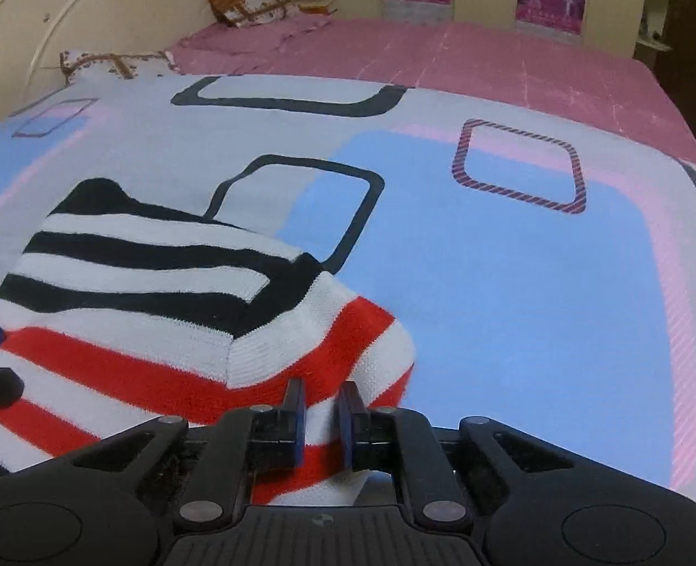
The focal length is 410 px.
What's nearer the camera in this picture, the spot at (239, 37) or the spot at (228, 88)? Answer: the spot at (228, 88)
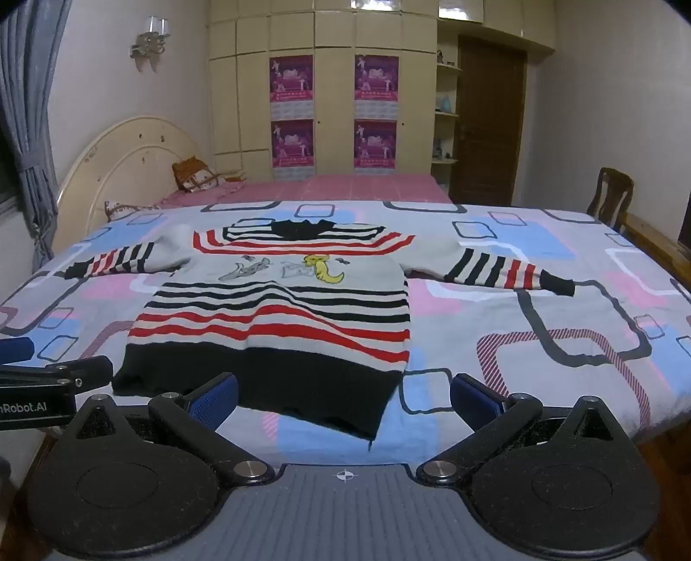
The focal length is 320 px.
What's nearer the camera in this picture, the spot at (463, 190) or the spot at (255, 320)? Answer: the spot at (255, 320)
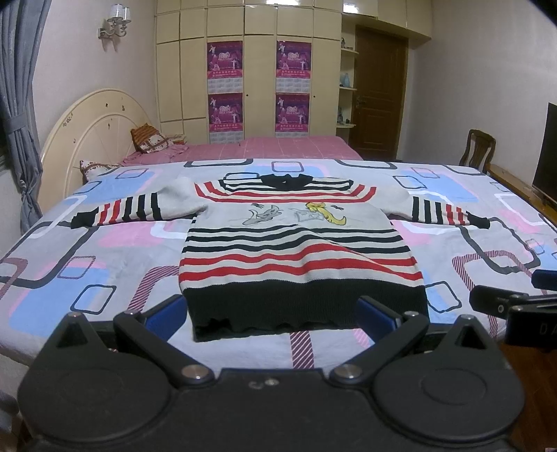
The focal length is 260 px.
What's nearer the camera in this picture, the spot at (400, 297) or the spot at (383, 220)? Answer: the spot at (400, 297)
